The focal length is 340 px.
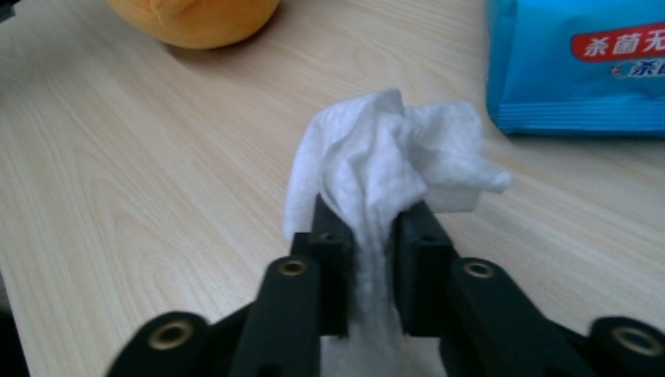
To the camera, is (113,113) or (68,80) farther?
(68,80)

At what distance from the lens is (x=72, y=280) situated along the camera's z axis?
18.2 cm

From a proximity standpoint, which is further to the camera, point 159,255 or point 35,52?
point 35,52

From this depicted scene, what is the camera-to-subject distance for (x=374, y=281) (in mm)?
82

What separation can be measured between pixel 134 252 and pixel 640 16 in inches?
9.41

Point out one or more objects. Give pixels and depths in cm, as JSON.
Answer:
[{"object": "toy", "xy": [196, 19], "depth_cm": 22.6}, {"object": "crumpled white wipe", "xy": [385, 150], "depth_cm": 8.7}]

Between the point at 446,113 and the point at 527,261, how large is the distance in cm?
7.7

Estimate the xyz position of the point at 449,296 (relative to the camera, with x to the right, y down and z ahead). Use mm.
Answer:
(23, 21, 67)

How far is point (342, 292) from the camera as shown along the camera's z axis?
0.075 meters

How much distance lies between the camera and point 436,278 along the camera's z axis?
73mm

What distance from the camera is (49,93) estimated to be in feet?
0.972

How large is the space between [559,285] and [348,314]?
0.095m

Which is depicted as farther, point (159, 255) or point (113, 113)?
point (113, 113)

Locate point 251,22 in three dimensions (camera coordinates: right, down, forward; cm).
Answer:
(-5.8, -12.0, 24.6)

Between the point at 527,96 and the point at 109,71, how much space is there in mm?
319

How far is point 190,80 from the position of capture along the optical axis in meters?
0.256

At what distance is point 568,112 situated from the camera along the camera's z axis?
0.136 metres

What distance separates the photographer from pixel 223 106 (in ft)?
0.757
